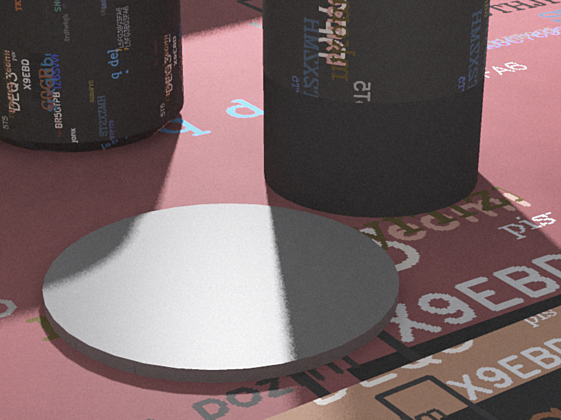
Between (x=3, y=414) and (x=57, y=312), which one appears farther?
(x=57, y=312)

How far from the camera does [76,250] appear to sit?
385 mm

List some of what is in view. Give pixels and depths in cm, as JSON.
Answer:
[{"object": "coaster", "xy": [221, 292], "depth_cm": 36.0}]

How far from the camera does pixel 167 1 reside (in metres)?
0.465

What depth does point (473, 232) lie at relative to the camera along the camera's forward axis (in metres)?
0.405

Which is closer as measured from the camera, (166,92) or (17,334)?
(17,334)

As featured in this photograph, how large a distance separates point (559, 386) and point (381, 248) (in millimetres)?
172

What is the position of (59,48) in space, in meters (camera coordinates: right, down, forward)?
(-0.078, -0.057, 0.446)

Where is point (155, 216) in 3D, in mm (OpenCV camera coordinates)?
(-40, 2, 407)

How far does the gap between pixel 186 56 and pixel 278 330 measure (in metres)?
0.260

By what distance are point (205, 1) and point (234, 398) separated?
0.379m

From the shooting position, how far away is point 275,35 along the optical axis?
1.348ft

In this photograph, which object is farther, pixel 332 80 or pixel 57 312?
pixel 332 80

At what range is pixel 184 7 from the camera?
2.137ft

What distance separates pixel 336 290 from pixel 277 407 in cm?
5.6

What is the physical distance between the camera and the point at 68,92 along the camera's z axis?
1.485 feet

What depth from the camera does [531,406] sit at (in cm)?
21.0

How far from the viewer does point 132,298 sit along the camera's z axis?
357mm
